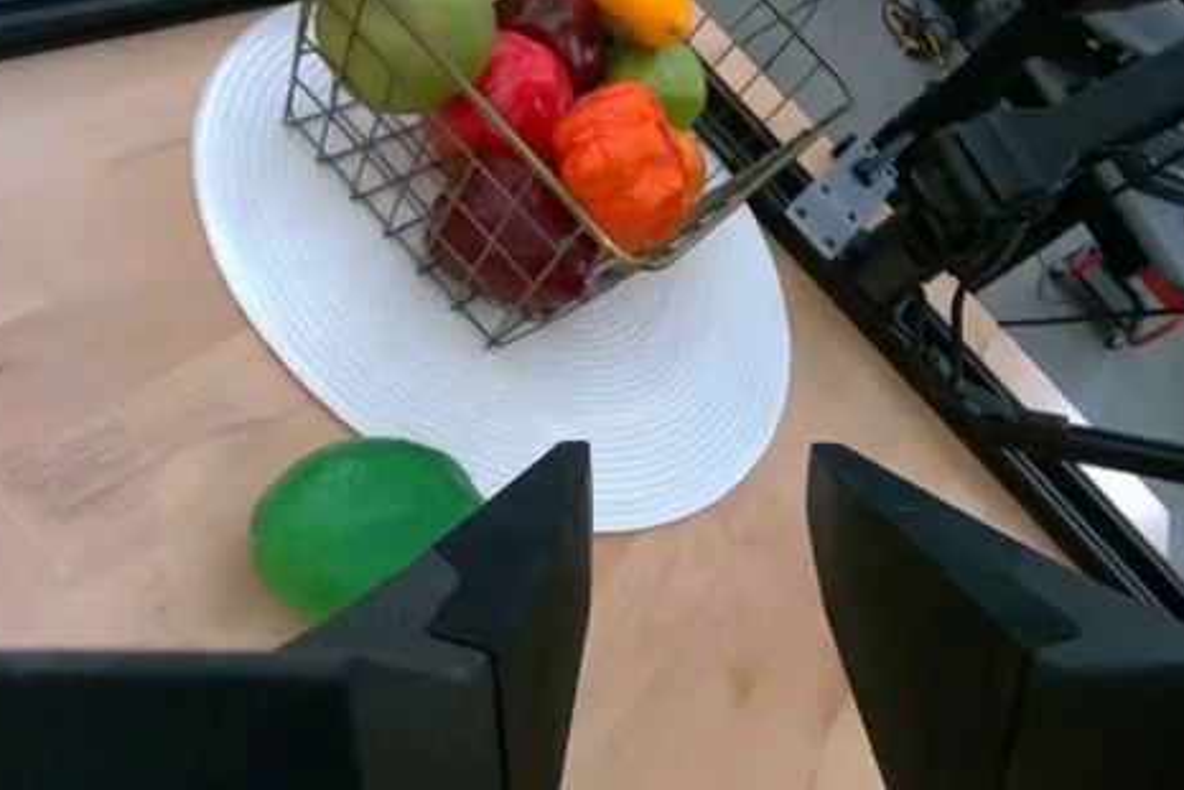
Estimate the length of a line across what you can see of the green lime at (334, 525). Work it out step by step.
Physical size ≈ 7.2 cm
Edge pixels: (261, 577), (438, 453)
Apparent size = √((438 - 261)² + (577 - 453)²) = 216 px
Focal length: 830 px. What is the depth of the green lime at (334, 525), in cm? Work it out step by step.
Distance = focal length · physical size / apparent size = 830 · 7.2 / 216 = 27.7 cm
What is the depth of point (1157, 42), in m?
1.08
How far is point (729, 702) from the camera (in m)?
0.39
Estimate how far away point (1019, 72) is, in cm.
104.6
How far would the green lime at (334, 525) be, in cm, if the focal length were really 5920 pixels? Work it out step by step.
Distance = focal length · physical size / apparent size = 5920 · 7.2 / 216 = 197.3 cm
